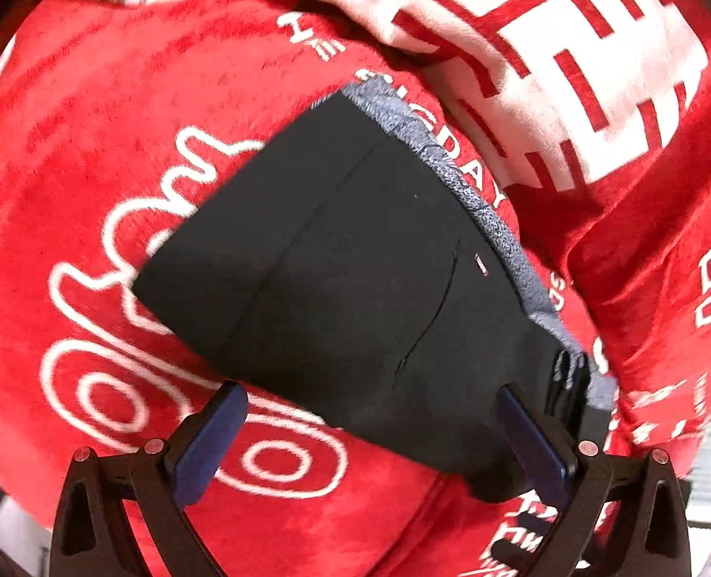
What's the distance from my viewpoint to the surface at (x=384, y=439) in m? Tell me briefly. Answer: Roughly 0.154 m.
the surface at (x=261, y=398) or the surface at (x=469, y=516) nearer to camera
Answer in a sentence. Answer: The surface at (x=261, y=398) is closer.
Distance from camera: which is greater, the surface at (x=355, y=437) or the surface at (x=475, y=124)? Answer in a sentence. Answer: The surface at (x=475, y=124), it's more distant.
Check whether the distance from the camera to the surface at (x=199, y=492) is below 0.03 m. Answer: no
